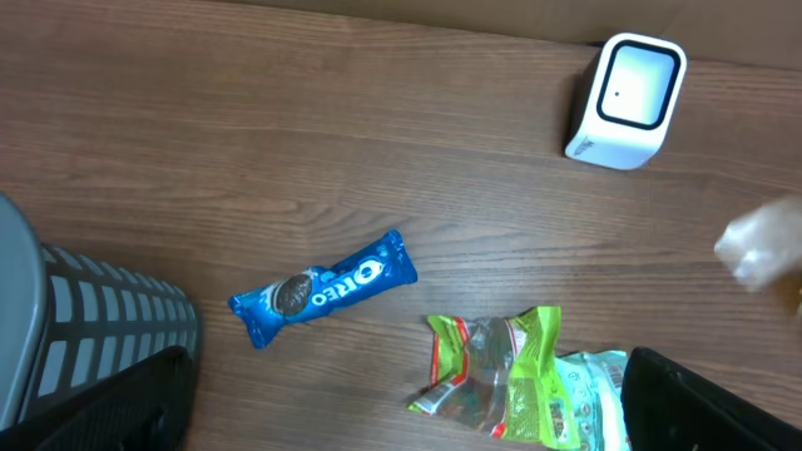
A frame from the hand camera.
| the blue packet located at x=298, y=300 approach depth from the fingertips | 27.3 cm. |
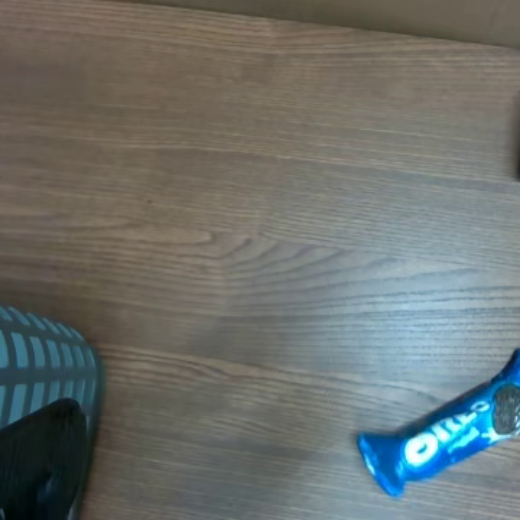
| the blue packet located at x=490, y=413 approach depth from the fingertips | 24.4 cm. |
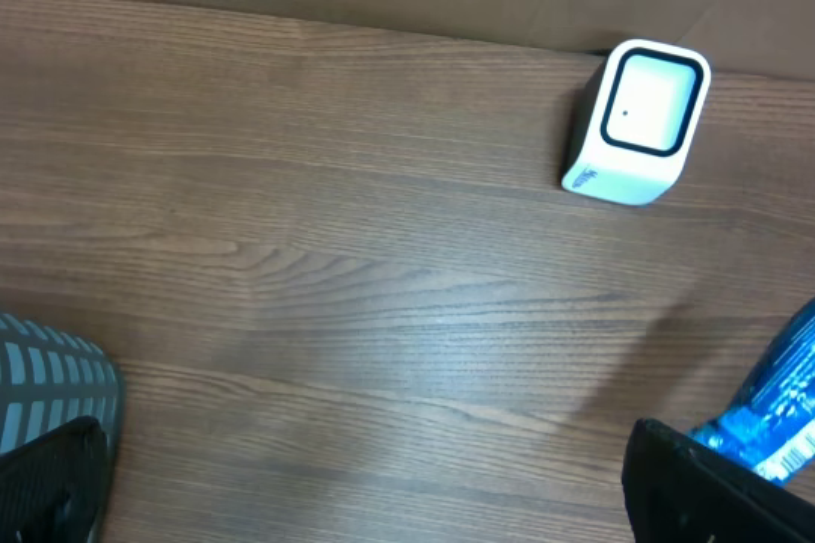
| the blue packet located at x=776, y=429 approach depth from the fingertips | 16.0 cm. |
